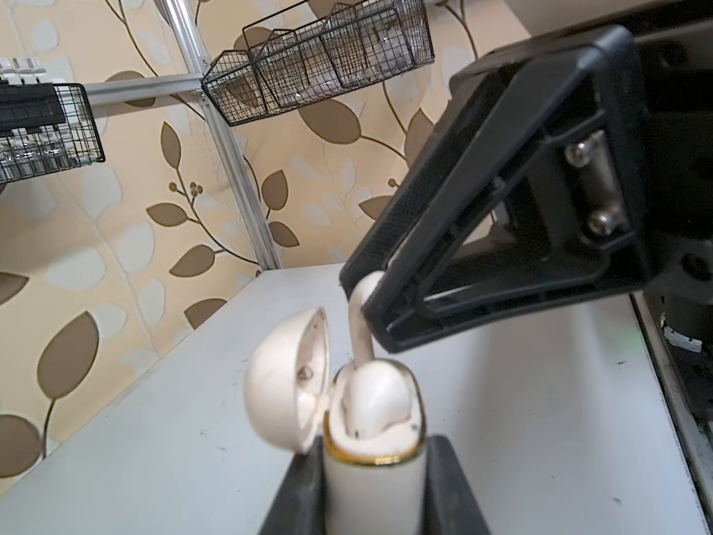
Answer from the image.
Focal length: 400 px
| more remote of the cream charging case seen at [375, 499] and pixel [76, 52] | pixel [76, 52] |
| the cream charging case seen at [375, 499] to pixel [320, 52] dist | 708 millimetres |
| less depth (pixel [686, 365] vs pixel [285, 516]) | pixel [285, 516] |
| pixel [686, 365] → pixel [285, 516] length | 411 millimetres |
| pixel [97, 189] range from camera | 656 millimetres |
